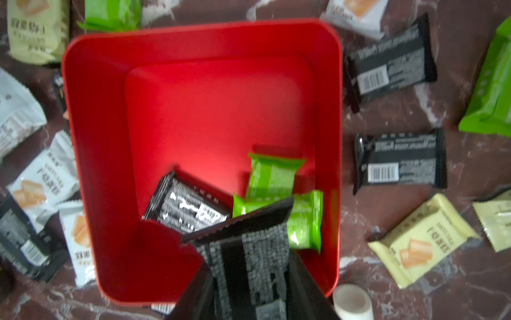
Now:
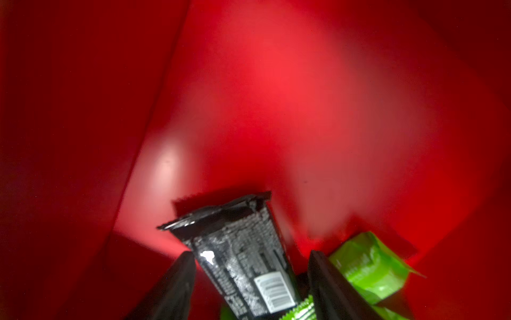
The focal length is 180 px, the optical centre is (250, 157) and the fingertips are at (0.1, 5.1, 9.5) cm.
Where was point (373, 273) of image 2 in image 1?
[260, 173]
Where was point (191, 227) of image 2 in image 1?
[156, 209]
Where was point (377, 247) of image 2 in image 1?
[254, 158]
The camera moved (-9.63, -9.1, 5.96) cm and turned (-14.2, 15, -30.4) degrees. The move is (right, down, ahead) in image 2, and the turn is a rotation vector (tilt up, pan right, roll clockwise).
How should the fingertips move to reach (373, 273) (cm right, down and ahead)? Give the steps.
Same point in image 1: (260, 173)
Lens distortion: small
Corrected for the turn = (260, 173) rotated by (14.2, -15, 30.4) degrees = (216, 120)
Disparity in x = 216 - 373 = -157 px
Pixels from centre = 216 - 250 = -34 px
Depth = (focal length * move right - pixels from centre * move ahead) / disparity = (180 * (-9.63) - (-34) * 5.96) / (-157) = (-1733.4 - (-202.64)) / (-157) = -1530.76 / (-157) = 9.8 cm
Right of the camera ~ 6.6 cm
Down from the camera ~ 5.9 cm
Offset = (right, down, depth) - fingertips = (6.6, 5.9, 9.8) - (0.1, 5.1, 9.5) = (6.5, 0.8, 0.3) cm
If I closed now, would that point be between the fingertips? no
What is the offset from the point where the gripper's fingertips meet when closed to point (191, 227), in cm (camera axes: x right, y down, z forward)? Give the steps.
Same point in image 1: (156, 209)
Lens distortion: small
Corrected for the turn = (156, 209) rotated by (14.2, -15, 30.4) degrees = (83, 92)
Disparity in y = 92 - 227 = -135 px
Pixels from centre = 92 - 157 = -65 px
Depth = (focal length * move down - pixels from centre * move ahead) / disparity = (180 * (-9.1) - (-65) * 5.96) / (-135) = (-1638 - (-387.4)) / (-135) = -1250.6 / (-135) = 9.3 cm
Right of the camera ~ -3.1 cm
Down from the camera ~ 3.3 cm
Offset = (right, down, depth) - fingertips = (-3.1, 3.3, 9.3) - (0.1, 5.1, 9.5) = (-3.2, -1.8, -0.2) cm
If I closed now, would that point be between the fingertips? maybe
